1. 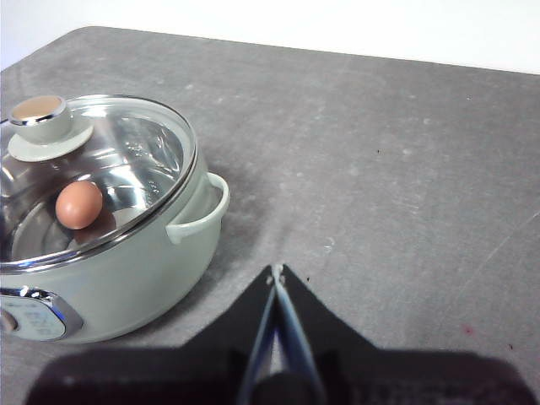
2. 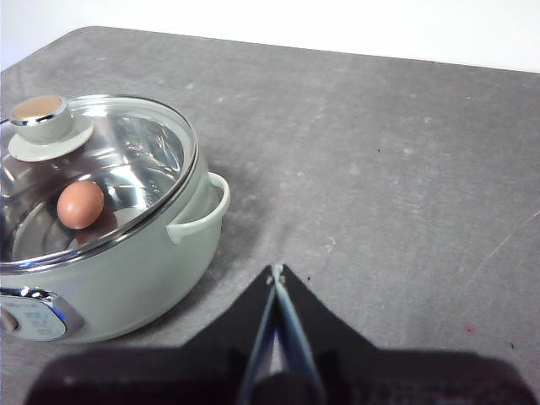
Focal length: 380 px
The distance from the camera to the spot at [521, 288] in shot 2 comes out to 0.383 m.
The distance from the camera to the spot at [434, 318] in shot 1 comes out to 0.369 m.
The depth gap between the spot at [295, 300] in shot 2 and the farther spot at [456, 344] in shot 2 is 0.249 m.
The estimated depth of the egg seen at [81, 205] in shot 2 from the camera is 0.388 m.
